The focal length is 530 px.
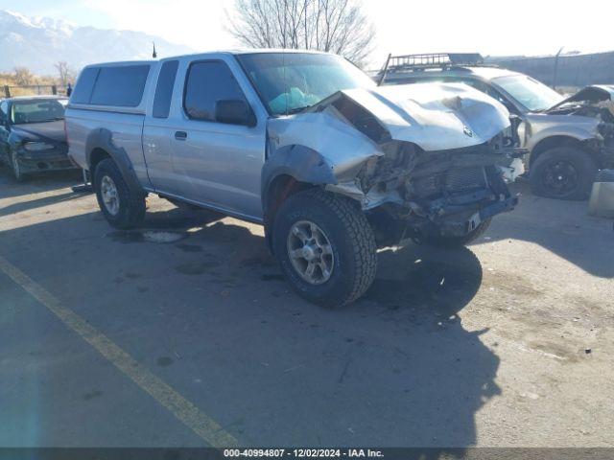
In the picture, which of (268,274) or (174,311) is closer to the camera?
(174,311)

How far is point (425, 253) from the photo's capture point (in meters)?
5.58

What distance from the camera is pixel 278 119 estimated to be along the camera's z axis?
175 inches

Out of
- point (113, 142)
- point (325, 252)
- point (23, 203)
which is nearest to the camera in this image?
point (325, 252)

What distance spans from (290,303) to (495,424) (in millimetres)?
2036

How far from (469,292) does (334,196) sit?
4.99 ft

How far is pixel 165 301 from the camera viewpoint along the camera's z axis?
15.1 ft

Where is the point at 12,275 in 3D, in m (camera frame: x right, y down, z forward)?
(-2.93, 0.45, 5.29)

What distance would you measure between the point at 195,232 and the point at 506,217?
13.3 ft

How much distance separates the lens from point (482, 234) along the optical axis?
562cm

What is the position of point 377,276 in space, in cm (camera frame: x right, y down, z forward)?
(67, 44, 501)

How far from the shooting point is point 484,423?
2.91 m

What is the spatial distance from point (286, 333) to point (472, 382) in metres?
1.38

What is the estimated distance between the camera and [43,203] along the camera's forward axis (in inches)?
336

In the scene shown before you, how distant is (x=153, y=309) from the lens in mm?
4434

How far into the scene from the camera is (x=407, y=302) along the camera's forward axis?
175 inches

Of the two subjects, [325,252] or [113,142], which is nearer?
[325,252]

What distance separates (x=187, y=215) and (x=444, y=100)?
429 cm

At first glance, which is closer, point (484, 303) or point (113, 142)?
point (484, 303)

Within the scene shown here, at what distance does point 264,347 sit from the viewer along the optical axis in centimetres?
377

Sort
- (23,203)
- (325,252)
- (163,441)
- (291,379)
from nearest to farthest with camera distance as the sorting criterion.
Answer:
(163,441) → (291,379) → (325,252) → (23,203)

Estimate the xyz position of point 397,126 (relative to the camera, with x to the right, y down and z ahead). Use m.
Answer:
(0.65, -0.74, 3.82)

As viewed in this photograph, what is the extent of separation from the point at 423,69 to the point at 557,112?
2486mm
